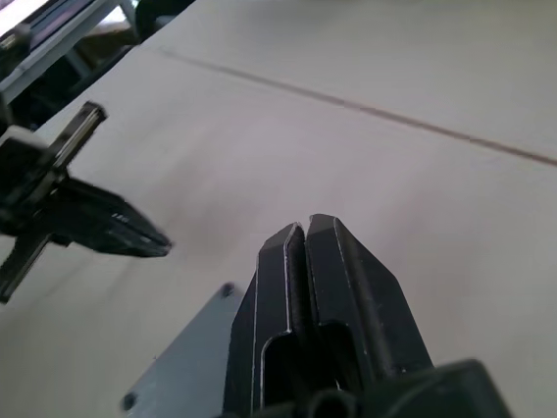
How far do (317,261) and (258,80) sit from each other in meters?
0.345

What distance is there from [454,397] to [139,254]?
202mm

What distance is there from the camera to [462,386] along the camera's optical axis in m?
0.046

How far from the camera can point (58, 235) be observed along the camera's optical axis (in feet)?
0.672

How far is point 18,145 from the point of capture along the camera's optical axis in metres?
0.200

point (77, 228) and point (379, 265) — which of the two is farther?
point (77, 228)

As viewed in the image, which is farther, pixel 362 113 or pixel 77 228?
pixel 362 113

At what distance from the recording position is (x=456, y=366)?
5.1cm

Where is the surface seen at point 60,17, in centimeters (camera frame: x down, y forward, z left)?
(-53.2, 106.3, 60.5)

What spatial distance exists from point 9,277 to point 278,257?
0.181m

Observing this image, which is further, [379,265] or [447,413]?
[379,265]

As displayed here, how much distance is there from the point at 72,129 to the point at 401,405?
0.230 m

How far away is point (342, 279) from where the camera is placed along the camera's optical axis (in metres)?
0.067

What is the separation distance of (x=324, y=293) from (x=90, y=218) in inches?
6.98

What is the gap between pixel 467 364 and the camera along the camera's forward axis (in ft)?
0.166

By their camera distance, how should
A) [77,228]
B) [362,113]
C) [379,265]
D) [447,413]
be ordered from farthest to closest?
[362,113] → [77,228] → [379,265] → [447,413]

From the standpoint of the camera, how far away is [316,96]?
0.348m

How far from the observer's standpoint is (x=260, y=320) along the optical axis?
0.068m

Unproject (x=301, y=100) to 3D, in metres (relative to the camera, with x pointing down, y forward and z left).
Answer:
(-0.098, 0.348, -0.021)

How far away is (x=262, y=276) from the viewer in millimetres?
76

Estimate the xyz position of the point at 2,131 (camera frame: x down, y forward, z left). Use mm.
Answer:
(-41, 203, 147)

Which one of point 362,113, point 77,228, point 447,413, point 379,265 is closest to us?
point 447,413
